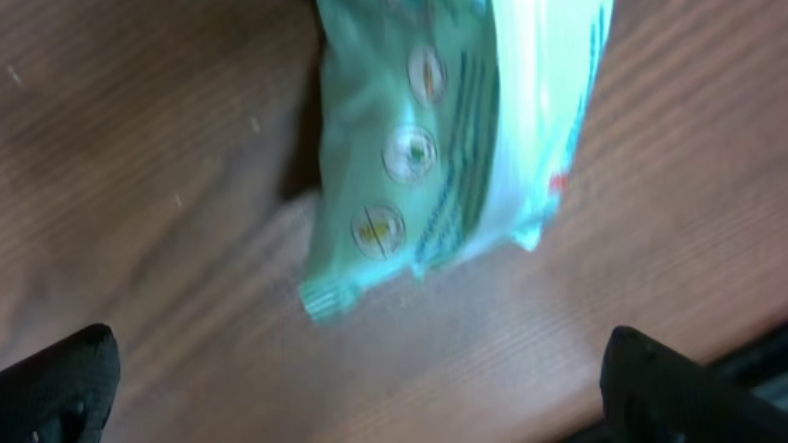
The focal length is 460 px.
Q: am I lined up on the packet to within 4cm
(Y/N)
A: N.
